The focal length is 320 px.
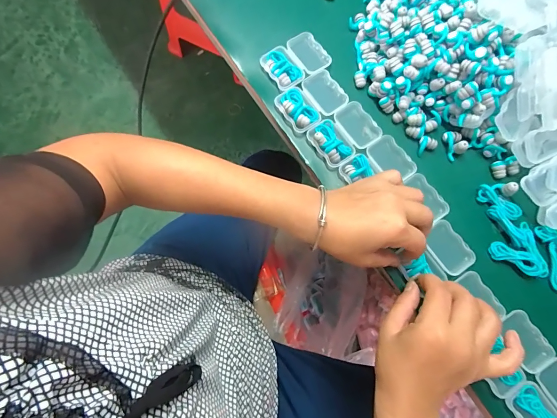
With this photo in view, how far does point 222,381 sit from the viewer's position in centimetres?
33.6

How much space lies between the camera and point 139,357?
0.255m

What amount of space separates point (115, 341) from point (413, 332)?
0.798 feet

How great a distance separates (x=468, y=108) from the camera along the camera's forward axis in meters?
0.356

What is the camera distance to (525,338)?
33.6 cm

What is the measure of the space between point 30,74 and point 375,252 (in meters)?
1.552

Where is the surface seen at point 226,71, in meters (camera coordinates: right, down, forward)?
(-0.200, -0.521, 1.212)

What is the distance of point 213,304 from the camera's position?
385 mm

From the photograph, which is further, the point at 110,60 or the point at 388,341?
the point at 110,60

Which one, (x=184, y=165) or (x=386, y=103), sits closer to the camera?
(x=184, y=165)

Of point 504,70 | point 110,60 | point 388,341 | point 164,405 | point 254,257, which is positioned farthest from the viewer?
point 110,60

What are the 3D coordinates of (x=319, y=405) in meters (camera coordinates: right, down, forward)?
(0.058, 0.280, 0.459)

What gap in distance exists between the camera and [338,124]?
37.9cm

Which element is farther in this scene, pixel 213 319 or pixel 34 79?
pixel 34 79

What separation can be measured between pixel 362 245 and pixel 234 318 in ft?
0.669

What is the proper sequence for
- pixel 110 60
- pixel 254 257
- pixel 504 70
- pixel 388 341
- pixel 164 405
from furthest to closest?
pixel 110 60 > pixel 254 257 > pixel 504 70 > pixel 388 341 > pixel 164 405

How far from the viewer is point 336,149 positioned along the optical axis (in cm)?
36.5

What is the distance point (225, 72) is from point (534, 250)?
113.9 centimetres

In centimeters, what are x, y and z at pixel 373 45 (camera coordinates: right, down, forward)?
(11.6, -20.0, 39.5)

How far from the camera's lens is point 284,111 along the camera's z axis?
37.8 centimetres

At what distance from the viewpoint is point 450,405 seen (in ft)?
2.862

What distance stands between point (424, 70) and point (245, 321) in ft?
1.193

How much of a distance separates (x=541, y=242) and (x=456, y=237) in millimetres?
97
